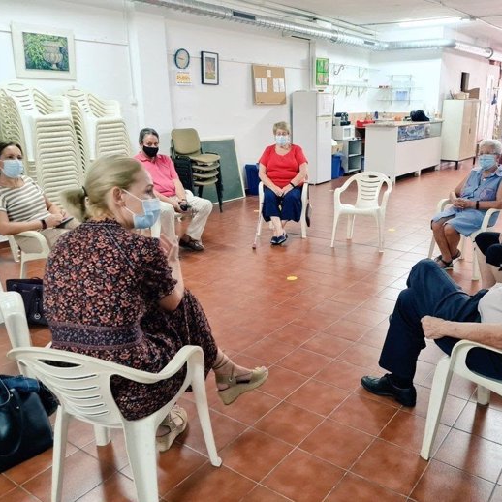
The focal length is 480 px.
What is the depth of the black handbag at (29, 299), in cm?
299.2
